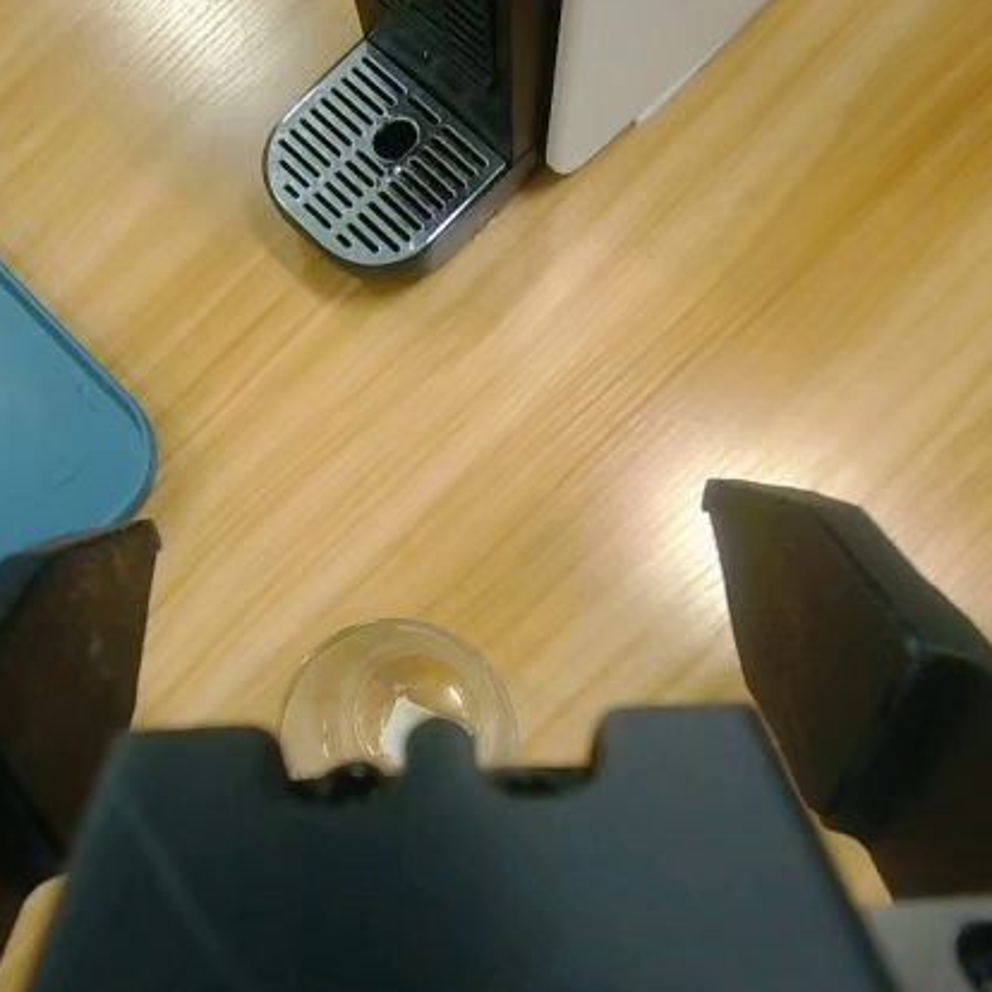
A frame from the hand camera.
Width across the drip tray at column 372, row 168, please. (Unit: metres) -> Around 0.082 metres, I'd say.
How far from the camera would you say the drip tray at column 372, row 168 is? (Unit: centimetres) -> Depth: 27.9 centimetres.
